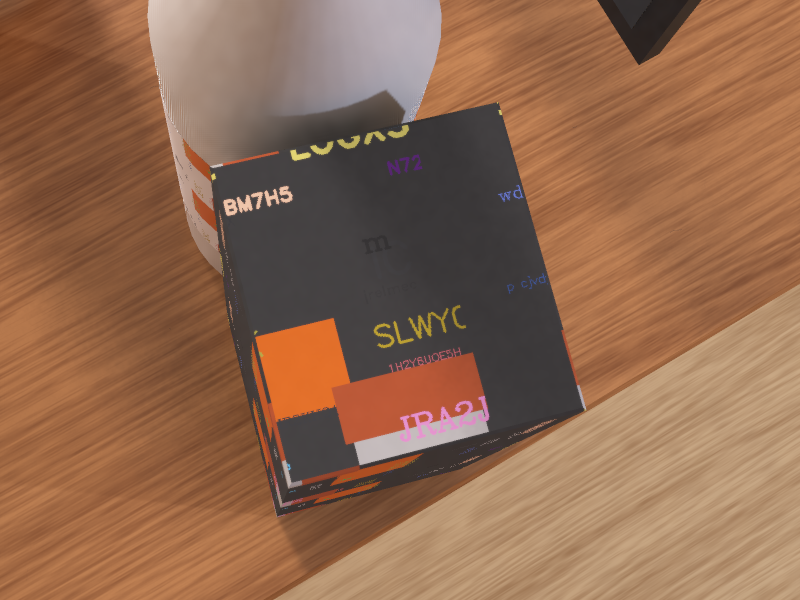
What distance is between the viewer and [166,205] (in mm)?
533

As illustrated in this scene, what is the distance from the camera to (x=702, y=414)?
4.661 ft

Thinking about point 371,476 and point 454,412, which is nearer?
point 454,412

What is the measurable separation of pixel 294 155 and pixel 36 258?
0.23 meters

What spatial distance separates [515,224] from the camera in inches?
12.95

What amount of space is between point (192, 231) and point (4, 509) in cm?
12.3

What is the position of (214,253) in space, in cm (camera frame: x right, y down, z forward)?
(-6.8, -1.7, 50.1)

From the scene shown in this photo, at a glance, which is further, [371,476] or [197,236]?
[197,236]

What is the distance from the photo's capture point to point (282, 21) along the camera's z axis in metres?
0.31

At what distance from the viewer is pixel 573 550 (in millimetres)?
1381

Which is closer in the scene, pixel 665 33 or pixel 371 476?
pixel 371 476

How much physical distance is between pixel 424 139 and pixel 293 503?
139mm

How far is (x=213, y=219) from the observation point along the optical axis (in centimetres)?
44.6

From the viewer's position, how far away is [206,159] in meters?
0.38

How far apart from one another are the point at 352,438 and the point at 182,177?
0.513 ft

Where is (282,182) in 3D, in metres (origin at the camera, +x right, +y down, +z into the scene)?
(-0.028, -0.028, 0.325)

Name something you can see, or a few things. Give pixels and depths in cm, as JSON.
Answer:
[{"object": "box", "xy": [389, 306], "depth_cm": 32.2}]

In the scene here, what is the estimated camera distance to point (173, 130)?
1.291 feet
